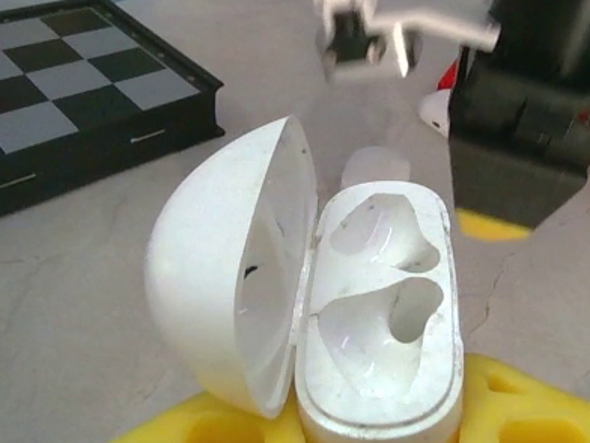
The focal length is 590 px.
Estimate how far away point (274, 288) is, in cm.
7.0
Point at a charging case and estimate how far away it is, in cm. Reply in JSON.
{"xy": [271, 296], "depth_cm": 7.0}
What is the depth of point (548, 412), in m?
0.068
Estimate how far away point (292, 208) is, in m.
0.082
